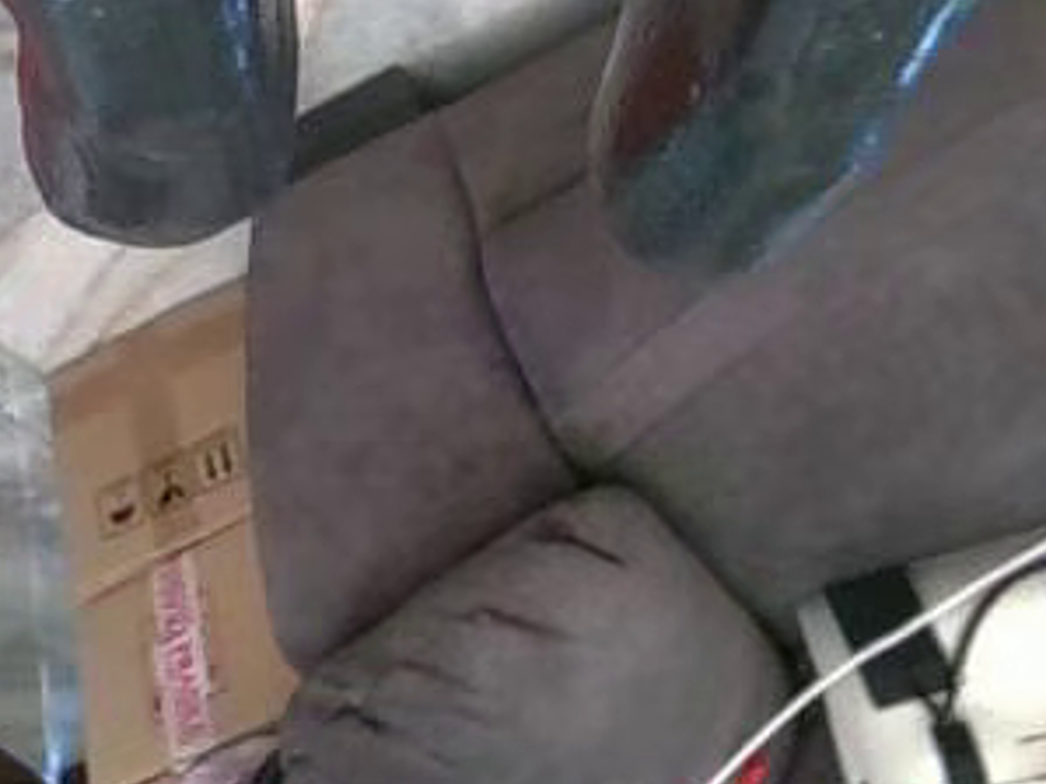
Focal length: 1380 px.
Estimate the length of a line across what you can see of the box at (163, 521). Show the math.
Physical span ≈ 39.8 cm
Opposite edges: (137, 329), (195, 756)
Span in pixels = √((195 - 137)² + (756 - 329)²) = 431 px
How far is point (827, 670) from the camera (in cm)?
102.6
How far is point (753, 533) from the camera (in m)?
0.93
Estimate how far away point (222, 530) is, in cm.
117.9
